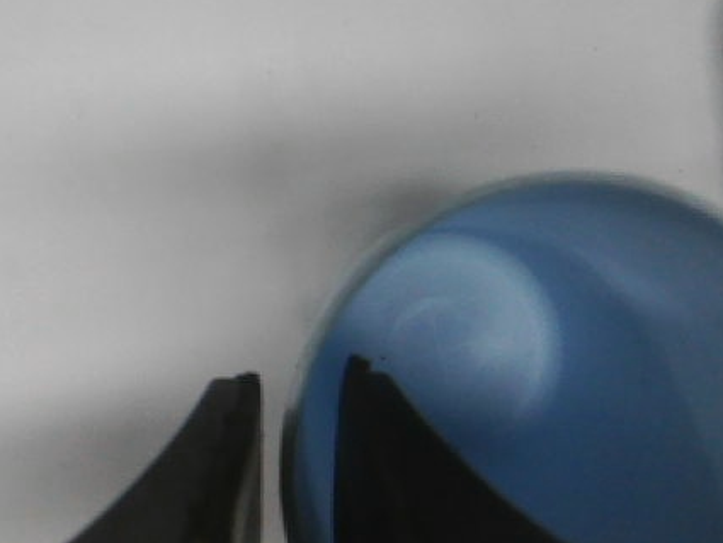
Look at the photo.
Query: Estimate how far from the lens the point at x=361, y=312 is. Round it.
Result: About 7 inches.
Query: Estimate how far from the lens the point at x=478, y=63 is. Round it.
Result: About 7 inches.
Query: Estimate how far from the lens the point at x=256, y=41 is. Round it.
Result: About 7 inches.
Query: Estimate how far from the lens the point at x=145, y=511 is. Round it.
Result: About 3 inches.
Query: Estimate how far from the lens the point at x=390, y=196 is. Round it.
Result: About 7 inches.
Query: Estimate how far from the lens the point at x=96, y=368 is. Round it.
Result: About 7 inches.
